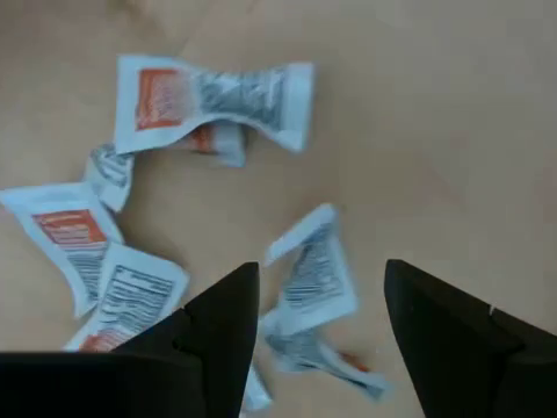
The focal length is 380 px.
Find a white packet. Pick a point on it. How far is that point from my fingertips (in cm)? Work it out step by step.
Where the fingertips would meet: at (320, 275), depth ~ 10.9 cm
White packet: at (179, 96), depth ~ 11.5 cm
Forward = object depth - fingertip depth = 11.5 - 10.9 = 0.6 cm
Right of the fingertips ~ -4.3 cm
Down from the fingertips ~ -5.4 cm
Total distance = sqrt(forward**2 + right**2 + down**2) = sqrt(0.6**2 + (-4.3)**2 + (-5.4)**2) = 6.9 cm
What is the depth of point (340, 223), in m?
0.136
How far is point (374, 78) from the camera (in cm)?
11.7
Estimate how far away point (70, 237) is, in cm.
12.8
